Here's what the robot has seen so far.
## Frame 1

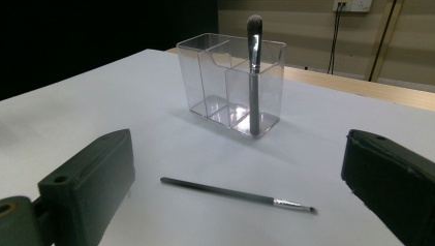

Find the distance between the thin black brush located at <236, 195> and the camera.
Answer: Its depth is about 0.208 meters.
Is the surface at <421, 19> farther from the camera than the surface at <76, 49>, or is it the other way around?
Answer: The surface at <421, 19> is deeper.
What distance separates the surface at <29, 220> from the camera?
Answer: 0.050 meters from the camera.
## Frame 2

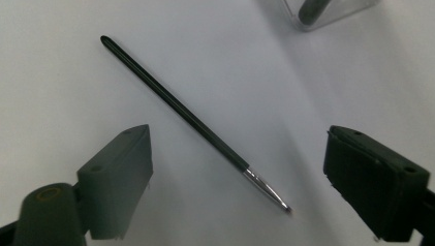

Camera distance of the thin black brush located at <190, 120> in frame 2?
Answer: Maybe 0.130 meters.
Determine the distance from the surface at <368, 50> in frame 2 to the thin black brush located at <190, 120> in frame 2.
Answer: Roughly 0.116 meters in a straight line.
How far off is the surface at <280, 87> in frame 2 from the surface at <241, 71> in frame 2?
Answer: Best guess: 0.025 meters.
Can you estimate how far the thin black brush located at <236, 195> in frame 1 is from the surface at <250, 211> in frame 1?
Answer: I get 0.019 meters.
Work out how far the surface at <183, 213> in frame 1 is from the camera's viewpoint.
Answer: The camera is 0.201 meters from the surface at <183, 213> in frame 1.
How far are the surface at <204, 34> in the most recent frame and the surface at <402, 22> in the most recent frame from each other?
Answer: It comes to 0.121 meters.
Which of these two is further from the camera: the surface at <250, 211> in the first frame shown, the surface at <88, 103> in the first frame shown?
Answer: The surface at <88, 103> in the first frame shown is the farther one.
